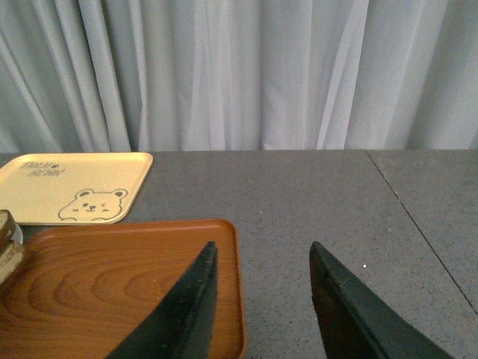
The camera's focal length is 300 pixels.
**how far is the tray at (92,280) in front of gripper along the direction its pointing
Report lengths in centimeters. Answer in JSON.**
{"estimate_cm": 19.2}

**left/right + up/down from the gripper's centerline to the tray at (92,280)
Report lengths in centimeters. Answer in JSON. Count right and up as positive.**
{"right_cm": -19.9, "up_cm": -23.2}

